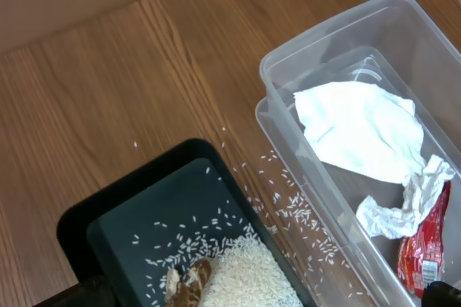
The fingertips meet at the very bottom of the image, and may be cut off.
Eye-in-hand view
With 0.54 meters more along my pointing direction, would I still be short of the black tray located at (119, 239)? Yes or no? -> No.
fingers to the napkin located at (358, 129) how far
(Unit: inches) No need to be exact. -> 13 inches.
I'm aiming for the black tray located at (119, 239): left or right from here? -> Left.
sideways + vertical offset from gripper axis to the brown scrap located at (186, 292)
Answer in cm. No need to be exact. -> 9 centimeters left; 18 centimeters down.
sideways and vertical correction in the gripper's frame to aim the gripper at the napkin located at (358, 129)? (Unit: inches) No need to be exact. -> 4 inches right; 2 inches down.
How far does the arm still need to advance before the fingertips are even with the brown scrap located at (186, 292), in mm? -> 183 millimeters.
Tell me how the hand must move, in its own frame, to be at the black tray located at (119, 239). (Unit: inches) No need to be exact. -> 7 inches left; 6 inches down; 9 inches forward.
